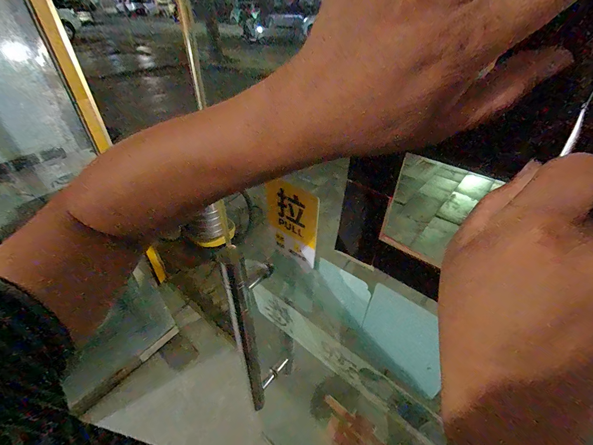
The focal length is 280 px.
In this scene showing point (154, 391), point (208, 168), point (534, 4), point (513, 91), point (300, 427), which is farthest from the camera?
point (154, 391)

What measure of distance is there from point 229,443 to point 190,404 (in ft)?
0.958

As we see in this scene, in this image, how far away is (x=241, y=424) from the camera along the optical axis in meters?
1.375

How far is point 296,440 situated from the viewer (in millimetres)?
1309

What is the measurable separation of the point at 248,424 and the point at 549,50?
1659 mm

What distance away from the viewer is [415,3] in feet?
0.393

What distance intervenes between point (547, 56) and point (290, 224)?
0.903 feet

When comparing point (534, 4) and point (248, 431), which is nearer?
point (534, 4)

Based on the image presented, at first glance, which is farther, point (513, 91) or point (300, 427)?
point (300, 427)

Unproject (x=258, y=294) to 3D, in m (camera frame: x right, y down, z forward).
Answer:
(-0.076, 0.142, 0.560)

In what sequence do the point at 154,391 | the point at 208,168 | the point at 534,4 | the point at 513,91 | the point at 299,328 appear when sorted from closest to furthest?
the point at 534,4
the point at 513,91
the point at 208,168
the point at 299,328
the point at 154,391

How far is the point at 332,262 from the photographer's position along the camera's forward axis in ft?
1.190

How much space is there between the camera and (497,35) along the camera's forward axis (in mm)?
116

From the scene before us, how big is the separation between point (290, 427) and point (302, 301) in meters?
1.217

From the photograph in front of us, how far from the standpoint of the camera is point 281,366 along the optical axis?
749 mm

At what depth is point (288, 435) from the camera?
52.20 inches

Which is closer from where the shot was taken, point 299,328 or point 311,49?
point 311,49

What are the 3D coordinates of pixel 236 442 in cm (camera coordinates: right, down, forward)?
(-28.3, 102.6, 132.5)

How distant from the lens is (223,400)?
1469 mm

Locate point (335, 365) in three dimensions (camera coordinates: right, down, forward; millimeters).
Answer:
(66, 242, 478)

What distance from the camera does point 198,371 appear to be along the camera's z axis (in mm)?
1576

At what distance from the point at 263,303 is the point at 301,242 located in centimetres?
24.9
